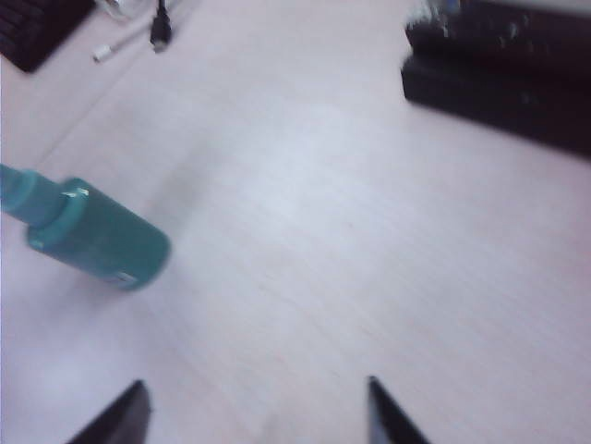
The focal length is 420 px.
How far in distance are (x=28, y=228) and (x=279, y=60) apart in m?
0.22

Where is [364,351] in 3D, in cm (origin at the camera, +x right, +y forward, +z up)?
(3.0, 19.9, -6.2)

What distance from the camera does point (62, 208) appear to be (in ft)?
0.73

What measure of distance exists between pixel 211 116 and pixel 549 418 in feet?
0.98

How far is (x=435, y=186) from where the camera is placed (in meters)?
0.23

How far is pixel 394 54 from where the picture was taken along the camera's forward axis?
28.8cm

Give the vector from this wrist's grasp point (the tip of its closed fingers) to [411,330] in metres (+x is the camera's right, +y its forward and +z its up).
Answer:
(0.060, 0.099, -0.014)

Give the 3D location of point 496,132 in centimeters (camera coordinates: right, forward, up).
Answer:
(10.4, 22.6, 4.7)

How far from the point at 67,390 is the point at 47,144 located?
11.28 inches

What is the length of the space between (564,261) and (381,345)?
87mm

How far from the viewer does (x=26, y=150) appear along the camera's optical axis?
1.516ft

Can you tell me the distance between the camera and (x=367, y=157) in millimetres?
255

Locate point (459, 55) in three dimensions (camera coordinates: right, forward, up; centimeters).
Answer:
(8.0, 21.2, 8.3)

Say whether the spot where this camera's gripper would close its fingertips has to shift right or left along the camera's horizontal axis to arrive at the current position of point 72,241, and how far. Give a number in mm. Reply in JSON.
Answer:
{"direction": "left", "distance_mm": 112}

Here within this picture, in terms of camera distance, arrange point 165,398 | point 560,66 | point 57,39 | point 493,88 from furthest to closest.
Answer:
point 57,39 > point 165,398 > point 493,88 > point 560,66

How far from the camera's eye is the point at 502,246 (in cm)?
19.6

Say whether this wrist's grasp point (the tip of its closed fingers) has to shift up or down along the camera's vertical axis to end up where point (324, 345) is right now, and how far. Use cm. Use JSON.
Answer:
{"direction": "down", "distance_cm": 2.5}

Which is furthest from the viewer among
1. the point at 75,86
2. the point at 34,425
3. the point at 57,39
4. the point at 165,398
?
the point at 57,39

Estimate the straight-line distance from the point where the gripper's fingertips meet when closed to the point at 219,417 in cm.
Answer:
13.9

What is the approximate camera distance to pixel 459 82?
217mm

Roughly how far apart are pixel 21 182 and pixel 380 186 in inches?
7.40

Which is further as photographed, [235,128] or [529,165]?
[235,128]

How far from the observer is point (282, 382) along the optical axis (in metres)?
0.21

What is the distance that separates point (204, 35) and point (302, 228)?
10.54 inches

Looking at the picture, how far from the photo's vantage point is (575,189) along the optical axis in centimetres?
19.4

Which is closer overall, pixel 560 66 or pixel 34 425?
pixel 560 66
